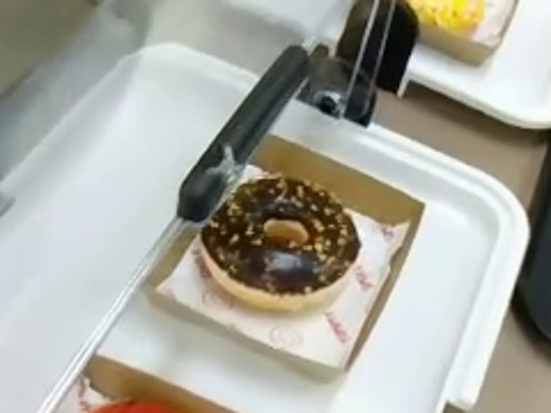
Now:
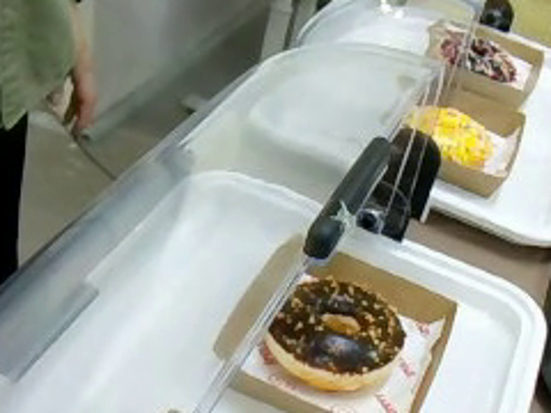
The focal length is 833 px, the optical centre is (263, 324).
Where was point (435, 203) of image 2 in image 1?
[413, 75]
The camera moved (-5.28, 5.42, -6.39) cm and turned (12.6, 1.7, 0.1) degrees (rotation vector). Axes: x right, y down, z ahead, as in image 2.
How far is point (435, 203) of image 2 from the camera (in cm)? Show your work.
Same point in image 1: (413, 75)
Lens distortion: too large to triangulate
Depth by eye ~ 70.0 cm
